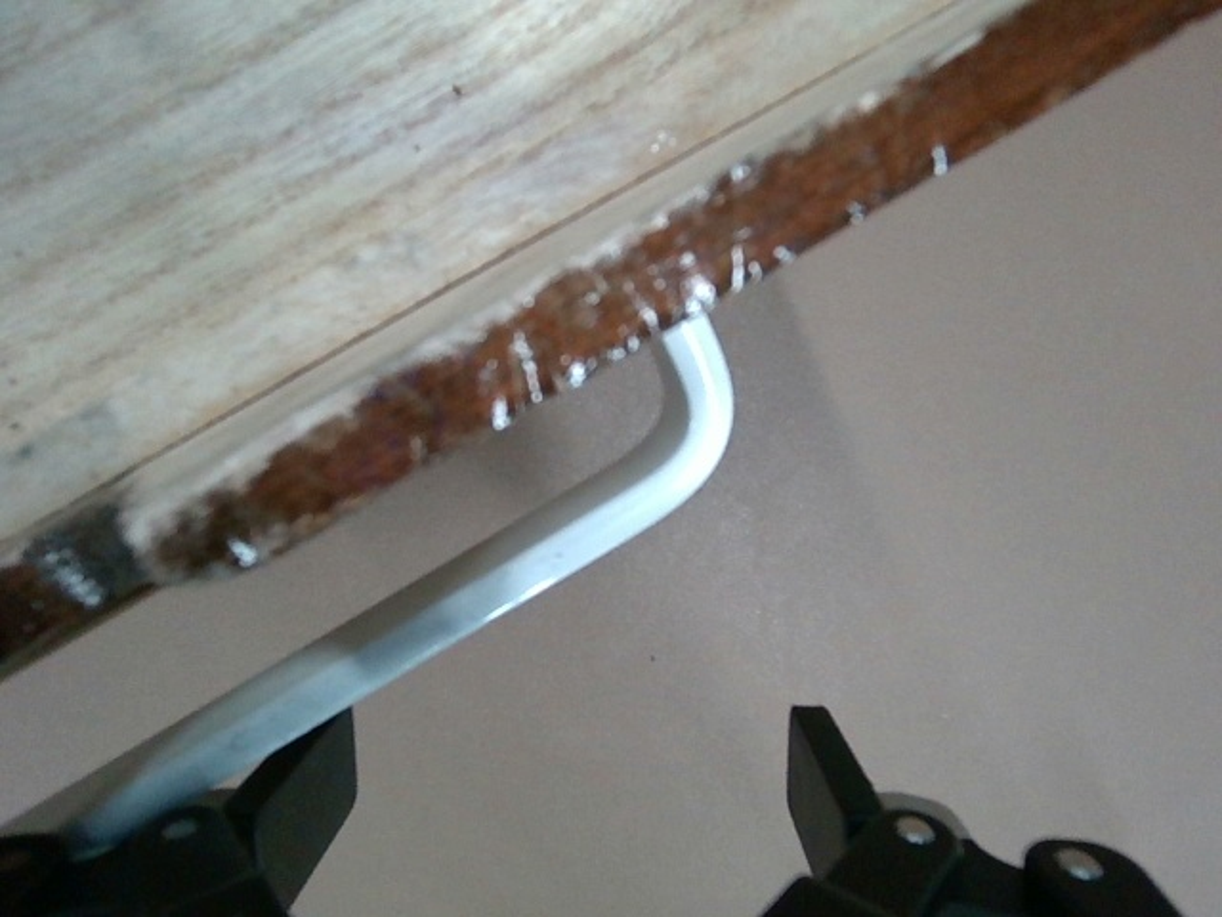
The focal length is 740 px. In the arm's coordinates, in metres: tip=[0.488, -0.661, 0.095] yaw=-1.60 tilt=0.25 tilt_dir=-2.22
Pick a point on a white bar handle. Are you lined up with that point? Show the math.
White bar handle: at (573, 535)
Spot straight below the gripper: (527, 575)
Gap right in the picture ≈ -0.003 m
Gap up in the picture ≈ 0.061 m
Picture right, in the arm's axes = (cos(yaw), sin(yaw)) = (cos(-1.60), sin(-1.60)) = (-0.029, -1.000)
Picture up, in the arm's axes = (-sin(yaw), cos(yaw)) = (1.000, -0.029)
Move = gap right · picture right + gap up · picture up = -0.003 · (-0.029, -1.000) + 0.061 · (1.000, -0.029) = (0.061, 0.001) m
New position = tip + move = (0.488, -0.661) + (0.061, 0.001) = (0.549, -0.660) m
Length of the move = √(0.061² + 0.001²) = 0.061 m
Lined up (within 0.02 m)? 0.061 ≥ 0.02, so no
